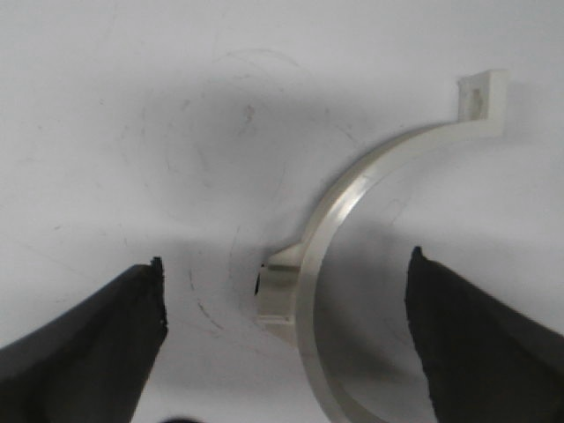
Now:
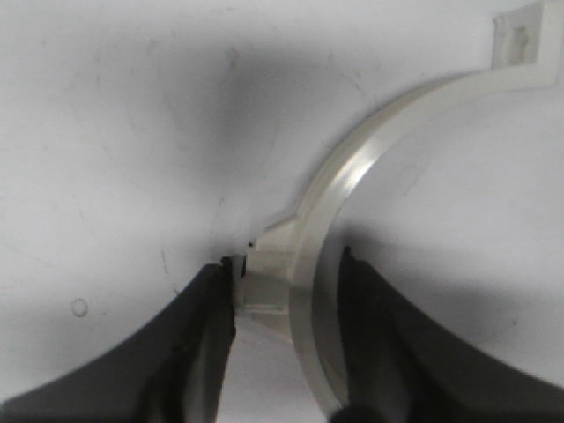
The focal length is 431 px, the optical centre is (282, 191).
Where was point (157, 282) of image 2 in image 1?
[184, 297]
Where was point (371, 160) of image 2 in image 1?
[359, 195]
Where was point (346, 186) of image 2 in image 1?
[340, 215]
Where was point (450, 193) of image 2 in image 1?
[429, 222]
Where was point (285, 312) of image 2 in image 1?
[292, 322]
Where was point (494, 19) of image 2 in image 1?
[458, 82]
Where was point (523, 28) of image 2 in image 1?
[478, 90]
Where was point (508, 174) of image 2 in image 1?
[476, 206]
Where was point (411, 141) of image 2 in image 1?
[394, 179]
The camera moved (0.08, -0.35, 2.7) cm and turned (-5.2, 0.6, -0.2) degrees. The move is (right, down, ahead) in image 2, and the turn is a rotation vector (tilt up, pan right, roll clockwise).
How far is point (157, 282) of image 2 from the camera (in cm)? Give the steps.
Match in image 1: (184, 297)
Lens distortion: small
With the camera's turn undone = (184, 297) rotated by (5.2, -0.6, 0.2) degrees = (181, 256)
Shift in y = 256 - 282 = -26 px
Pixels from centre = 256 - 191 = 65 px
Depth = (focal length * move down - pixels from centre * move ahead) / shift = (431 * (-0.35) - 65 * 2.7) / (-26) = (-150.85 - 175.5) / (-26) = -326.35 / (-26) = 12.6 cm
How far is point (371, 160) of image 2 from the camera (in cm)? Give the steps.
Match in image 1: (359, 195)
Lens distortion: small
With the camera's turn undone = (359, 195) rotated by (5.2, -0.6, 0.2) degrees = (355, 156)
Shift in x = 355 - 371 = -16 px
Pixels from centre = 355 - 282 = 73 px
Depth = (focal length * move right - pixels from centre * move ahead) / shift = (431 * 0.08 - 73 * 2.7) / (-16) = (34.48 - 197.1) / (-16) = -162.62 / (-16) = 10.2 cm
